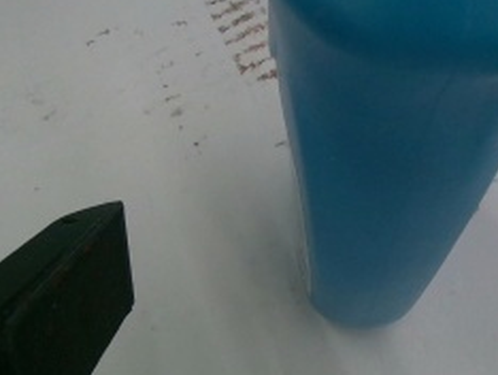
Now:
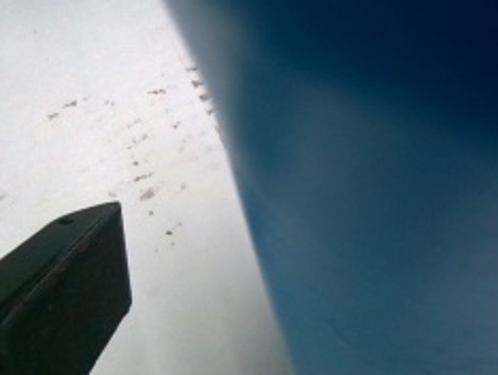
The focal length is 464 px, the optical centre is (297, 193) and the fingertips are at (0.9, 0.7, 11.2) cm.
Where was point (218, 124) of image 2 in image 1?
[236, 54]
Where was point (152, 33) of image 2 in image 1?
out of view
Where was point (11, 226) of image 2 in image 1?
[65, 136]
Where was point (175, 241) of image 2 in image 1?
[202, 151]
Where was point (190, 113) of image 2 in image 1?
[210, 43]
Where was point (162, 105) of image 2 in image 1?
[185, 35]
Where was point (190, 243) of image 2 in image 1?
[215, 154]
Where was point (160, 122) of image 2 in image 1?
[184, 51]
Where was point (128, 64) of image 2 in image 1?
out of view
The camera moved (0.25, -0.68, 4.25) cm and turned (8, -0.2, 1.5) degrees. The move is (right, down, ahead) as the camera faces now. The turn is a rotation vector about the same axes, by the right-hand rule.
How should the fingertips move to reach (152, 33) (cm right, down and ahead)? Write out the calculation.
In image 1: out of view, so can't triangulate
Depth by eye ≈ 26.3 cm
Right of the camera = (x − centre x) × depth / focal length = (152 − 297) × 26.3 / 464 = -8.2 cm
Down from the camera = (y − centre y) × depth / focal length = (33 − 193) × 26.3 / 464 = -9.1 cm
From the fingertips = (right, down, depth) − fingertips = (-8.2, -9.1, 26.3) − (0.9, 0.7, 11.2) = (-9.1, -9.8, 15.1) cm
Would closing now pinch that exact spot? no
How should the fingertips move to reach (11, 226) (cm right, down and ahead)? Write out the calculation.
In image 1: (65, 136)
Lens distortion: small
Without the rotation = (65, 136) rotated by (-8, 0.2, -1.5) degrees = (68, 207)
Disparity in x = 68 − 11 = 57 px
Pixels from centre = 68 − 297 = -229 px
Depth = (focal length × move right − pixels from centre × move ahead) / disparity = (464 × 0.25 − (-229) × 4.25) / 57 = (116 − (-973.25)) / 57 = 1089.25 / 57 = 19.1 cm
Right of the camera = (x − centre x) × depth / focal length = (11 − 297) × 19.1 / 464 = -11.8 cm
Down from the camera = (y − centre y) × depth / focal length = (226 − 193) × 19.1 / 464 = 1.4 cm
From the fingertips = (right, down, depth) − fingertips = (-11.8, 1.4, 19.1) − (0.9, 0.7, 11.2) = (-12.7, 0.7, 7.9) cm
Would closing now pinch that exact spot? no
